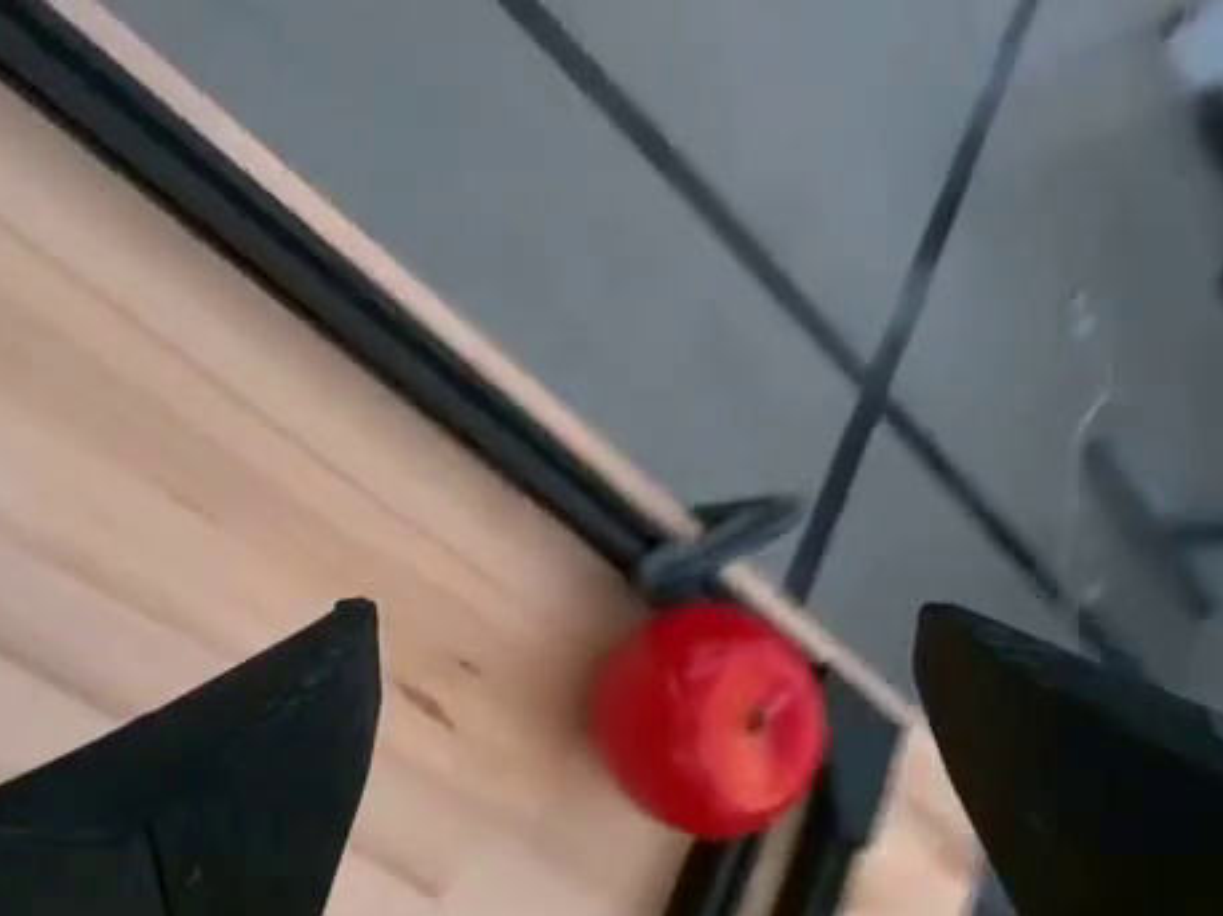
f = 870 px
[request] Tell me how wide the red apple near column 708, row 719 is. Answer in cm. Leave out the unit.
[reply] 8.1
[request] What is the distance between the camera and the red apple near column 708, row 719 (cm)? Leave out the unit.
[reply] 28.9
